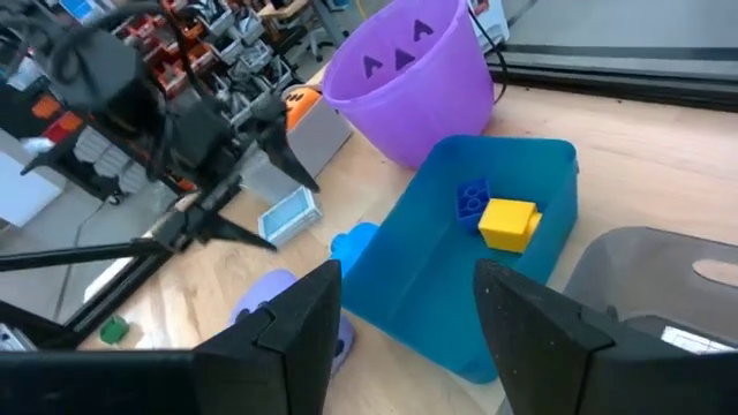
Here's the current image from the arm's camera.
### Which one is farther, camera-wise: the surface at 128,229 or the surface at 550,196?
The surface at 128,229

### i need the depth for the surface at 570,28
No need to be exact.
1.9 m

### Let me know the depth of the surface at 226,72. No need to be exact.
2.1 m

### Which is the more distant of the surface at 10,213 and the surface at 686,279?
The surface at 10,213

